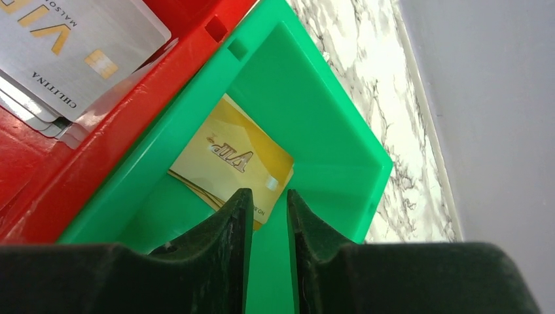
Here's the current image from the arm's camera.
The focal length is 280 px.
Input: how much further does the gripper need to advance to be level with the green bin at column 266, row 68
I need it in centimetres. Say it as you would aloud.
Output: four centimetres
